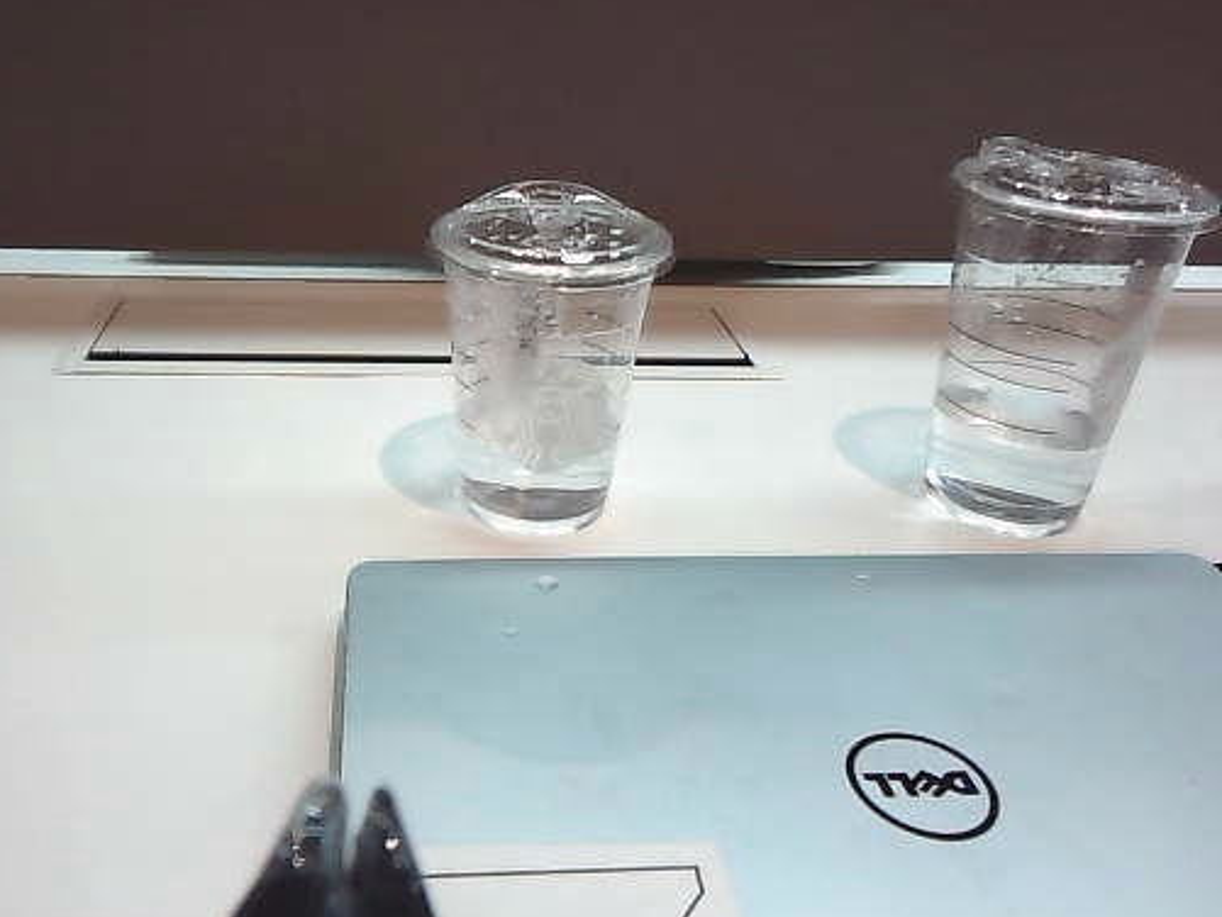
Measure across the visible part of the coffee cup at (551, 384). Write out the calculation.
True span ~ 14.6 cm
Edges: (551, 181), (551, 532)
Apparent span = 532 - 181 = 351 px
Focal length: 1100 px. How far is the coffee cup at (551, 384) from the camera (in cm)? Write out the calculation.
Depth = focal length * true span / apparent span = 1100 * 14.6 / 351 = 45.8 cm
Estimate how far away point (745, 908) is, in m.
0.273
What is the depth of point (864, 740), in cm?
32.9
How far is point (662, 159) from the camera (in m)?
0.714
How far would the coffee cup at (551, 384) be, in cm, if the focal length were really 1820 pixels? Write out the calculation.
Depth = focal length * true span / apparent span = 1820 * 14.6 / 351 = 75.7 cm
